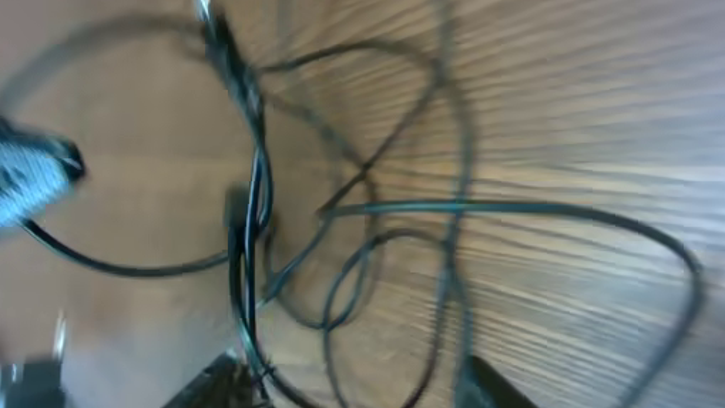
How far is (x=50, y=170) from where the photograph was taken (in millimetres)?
166

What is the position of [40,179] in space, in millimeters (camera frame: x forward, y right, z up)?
(167, -117, 9)

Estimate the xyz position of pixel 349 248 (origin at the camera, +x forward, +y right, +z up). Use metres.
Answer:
(0.349, -0.009, -0.034)

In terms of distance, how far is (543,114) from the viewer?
0.253m

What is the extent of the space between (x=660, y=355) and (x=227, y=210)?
1.272 ft

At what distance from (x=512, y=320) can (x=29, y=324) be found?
3.045 feet

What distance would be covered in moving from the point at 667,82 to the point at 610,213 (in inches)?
2.57

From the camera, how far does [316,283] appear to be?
372 mm

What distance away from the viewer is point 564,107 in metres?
0.245

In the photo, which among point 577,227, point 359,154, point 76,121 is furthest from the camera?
point 76,121

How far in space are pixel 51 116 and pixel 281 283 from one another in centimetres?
70.4

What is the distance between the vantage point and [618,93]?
0.227 metres

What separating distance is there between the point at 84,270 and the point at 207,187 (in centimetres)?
44.6

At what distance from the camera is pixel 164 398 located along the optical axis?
21.59 inches

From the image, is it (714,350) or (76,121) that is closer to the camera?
(714,350)

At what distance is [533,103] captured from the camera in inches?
10.13

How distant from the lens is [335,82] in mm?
374

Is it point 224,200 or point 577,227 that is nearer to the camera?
point 577,227

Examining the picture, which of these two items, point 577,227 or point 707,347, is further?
point 577,227

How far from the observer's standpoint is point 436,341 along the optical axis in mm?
290

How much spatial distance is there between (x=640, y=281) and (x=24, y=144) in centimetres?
26.3

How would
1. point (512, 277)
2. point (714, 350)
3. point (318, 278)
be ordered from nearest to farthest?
point (714, 350), point (512, 277), point (318, 278)

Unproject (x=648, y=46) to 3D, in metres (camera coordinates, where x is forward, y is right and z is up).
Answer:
(0.219, 0.137, 0.075)
